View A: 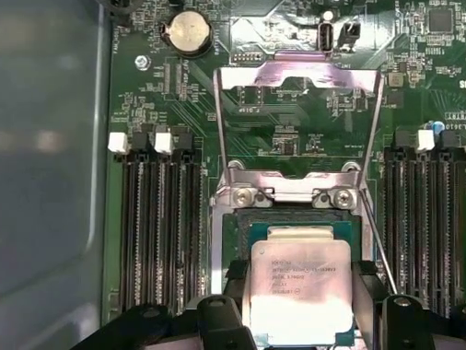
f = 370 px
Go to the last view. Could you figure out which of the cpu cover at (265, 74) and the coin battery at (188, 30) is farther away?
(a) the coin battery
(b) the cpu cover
a

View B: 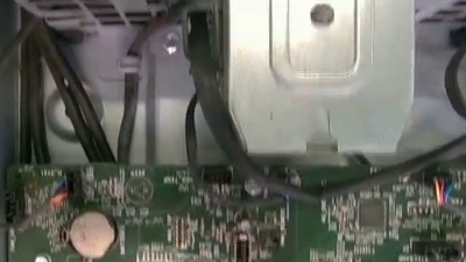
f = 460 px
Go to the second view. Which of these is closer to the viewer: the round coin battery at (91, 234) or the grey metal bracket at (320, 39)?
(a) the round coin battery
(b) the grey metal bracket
b

